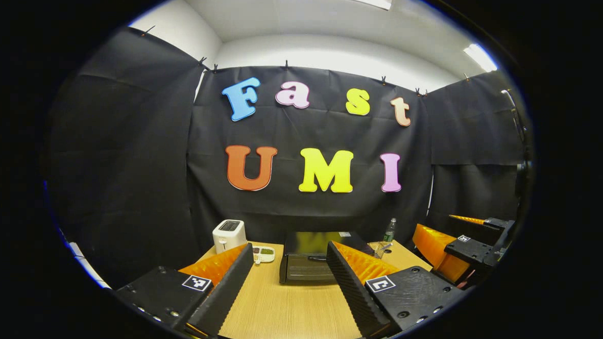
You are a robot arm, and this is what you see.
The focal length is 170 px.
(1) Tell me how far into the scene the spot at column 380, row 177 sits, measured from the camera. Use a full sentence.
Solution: Seen from the camera, the spot at column 380, row 177 lies at a depth of 0.968 meters.
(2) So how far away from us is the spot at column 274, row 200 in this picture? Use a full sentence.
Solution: In camera coordinates, the spot at column 274, row 200 has a depth of 0.904 meters.
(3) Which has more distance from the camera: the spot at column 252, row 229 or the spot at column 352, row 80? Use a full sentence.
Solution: Of the spot at column 352, row 80 and the spot at column 252, row 229, the one farther from the camera is the spot at column 352, row 80.
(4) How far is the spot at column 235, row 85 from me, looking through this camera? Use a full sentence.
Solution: Along the camera's viewing axis, the spot at column 235, row 85 is 0.897 meters out.
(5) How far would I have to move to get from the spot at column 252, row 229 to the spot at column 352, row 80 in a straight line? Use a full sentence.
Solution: The distance of the spot at column 252, row 229 from the spot at column 352, row 80 is about 1.329 meters.
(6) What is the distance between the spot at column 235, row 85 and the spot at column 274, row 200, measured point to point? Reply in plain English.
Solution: Straight-line distance, the spot at column 235, row 85 to the spot at column 274, row 200: 0.893 meters.
